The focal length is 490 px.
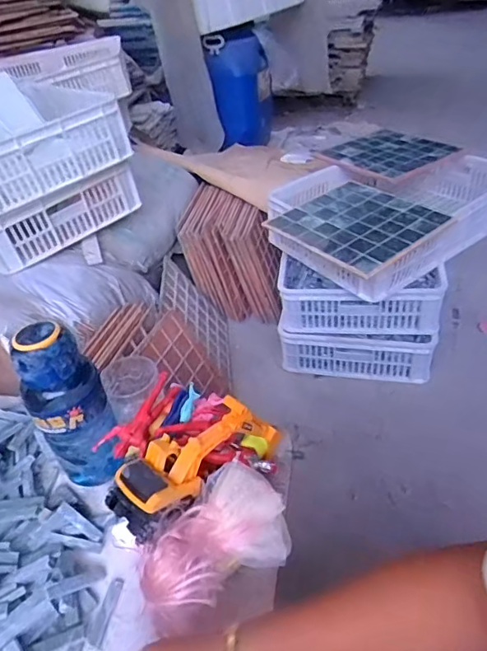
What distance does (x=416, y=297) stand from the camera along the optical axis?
1.237 m

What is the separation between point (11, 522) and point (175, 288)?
90.1 cm

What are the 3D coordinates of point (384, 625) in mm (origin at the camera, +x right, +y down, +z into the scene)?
(113, 239, 387)

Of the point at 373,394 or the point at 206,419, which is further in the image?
the point at 373,394

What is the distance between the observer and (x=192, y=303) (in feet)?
5.003

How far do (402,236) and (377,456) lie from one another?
0.536m

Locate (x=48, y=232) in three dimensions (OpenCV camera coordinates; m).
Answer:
(-0.490, -0.233, 1.221)

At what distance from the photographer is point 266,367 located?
1543mm

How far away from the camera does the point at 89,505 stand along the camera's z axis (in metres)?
0.626

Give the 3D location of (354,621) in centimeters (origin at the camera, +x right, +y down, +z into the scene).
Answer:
(8.9, 23.7, 38.9)

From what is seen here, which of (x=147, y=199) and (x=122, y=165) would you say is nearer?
(x=122, y=165)

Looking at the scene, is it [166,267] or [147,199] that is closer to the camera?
[166,267]

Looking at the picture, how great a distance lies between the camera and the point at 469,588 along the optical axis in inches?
15.12

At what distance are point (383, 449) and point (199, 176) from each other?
1242mm

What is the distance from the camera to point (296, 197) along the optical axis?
145.9 cm

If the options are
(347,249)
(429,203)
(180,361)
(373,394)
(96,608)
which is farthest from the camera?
(429,203)

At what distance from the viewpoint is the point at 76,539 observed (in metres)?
0.578

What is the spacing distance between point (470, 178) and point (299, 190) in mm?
539

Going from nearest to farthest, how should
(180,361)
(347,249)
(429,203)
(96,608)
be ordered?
(96,608), (347,249), (180,361), (429,203)

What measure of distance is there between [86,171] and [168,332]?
44.5 centimetres

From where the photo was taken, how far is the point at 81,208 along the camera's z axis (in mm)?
1256

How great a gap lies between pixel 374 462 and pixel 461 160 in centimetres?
95.8

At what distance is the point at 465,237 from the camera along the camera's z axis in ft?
4.237
